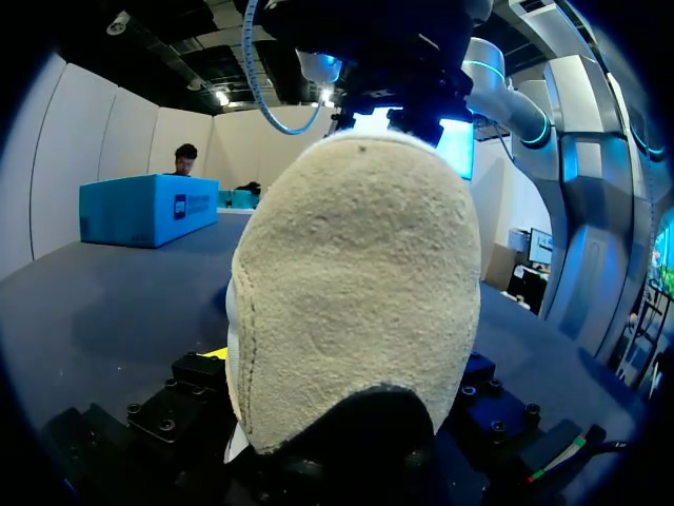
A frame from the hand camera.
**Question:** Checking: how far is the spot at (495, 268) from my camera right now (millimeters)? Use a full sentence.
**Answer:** From where the picture was taken, the spot at (495, 268) is about 2415 mm away.

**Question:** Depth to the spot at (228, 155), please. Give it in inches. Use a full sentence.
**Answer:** The spot at (228, 155) is at a depth of 87.6 in.

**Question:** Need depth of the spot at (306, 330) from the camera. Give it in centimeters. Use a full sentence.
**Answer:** Relative to the camera, the spot at (306, 330) sits at a depth of 4.9 cm.

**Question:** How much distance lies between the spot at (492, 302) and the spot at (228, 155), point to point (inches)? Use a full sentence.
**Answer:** Going straight from the spot at (492, 302) to the spot at (228, 155) covers 109.5 in.

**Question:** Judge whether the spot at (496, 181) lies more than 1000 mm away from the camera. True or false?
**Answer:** True.

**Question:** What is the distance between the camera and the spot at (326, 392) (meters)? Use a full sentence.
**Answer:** The estimated depth of the spot at (326, 392) from the camera is 0.046 m.

